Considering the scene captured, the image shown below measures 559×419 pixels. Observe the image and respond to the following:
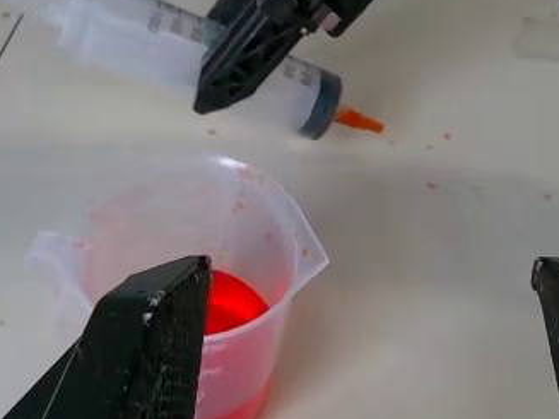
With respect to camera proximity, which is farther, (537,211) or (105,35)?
(537,211)

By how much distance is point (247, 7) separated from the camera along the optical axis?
279 mm

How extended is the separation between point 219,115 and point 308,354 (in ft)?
0.507

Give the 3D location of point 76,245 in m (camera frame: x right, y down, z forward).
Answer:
(-0.068, 0.012, 0.225)

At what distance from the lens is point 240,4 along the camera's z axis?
0.289 meters

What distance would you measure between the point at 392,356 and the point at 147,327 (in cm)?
22.5

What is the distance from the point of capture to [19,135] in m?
0.350

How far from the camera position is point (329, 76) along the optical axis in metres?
0.340

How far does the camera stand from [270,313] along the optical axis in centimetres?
20.8

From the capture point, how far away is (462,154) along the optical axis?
0.386m

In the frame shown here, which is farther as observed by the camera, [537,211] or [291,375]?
[537,211]

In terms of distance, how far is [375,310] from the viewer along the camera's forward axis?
0.982ft

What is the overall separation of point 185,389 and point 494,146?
344mm

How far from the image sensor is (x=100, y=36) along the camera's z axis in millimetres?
283

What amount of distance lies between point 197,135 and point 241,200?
13.0 cm

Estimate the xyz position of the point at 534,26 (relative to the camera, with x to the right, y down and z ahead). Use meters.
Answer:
(0.191, -0.139, 0.503)

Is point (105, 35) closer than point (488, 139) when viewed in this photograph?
Yes

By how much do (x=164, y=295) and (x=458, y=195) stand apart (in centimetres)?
30.2

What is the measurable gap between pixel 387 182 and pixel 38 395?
1.004 ft

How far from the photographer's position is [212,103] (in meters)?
0.303

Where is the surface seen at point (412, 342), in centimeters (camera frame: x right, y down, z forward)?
(5.7, 5.8, 29.1)
